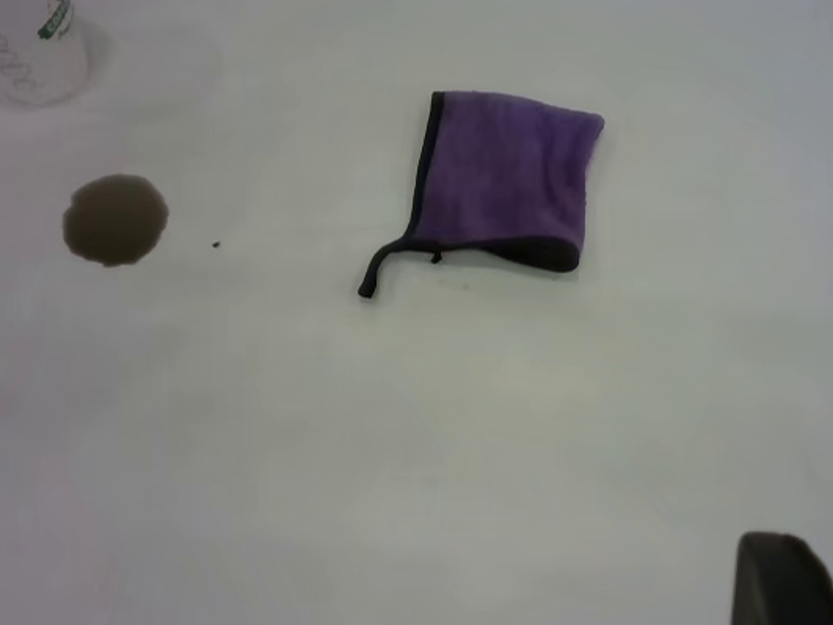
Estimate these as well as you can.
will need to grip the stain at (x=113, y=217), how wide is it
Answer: 6.0 centimetres.
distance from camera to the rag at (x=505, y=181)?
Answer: 57.9 centimetres.
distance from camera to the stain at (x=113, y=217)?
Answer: 57.3 centimetres.
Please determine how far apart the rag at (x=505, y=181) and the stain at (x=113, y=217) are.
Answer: 23.5 centimetres.
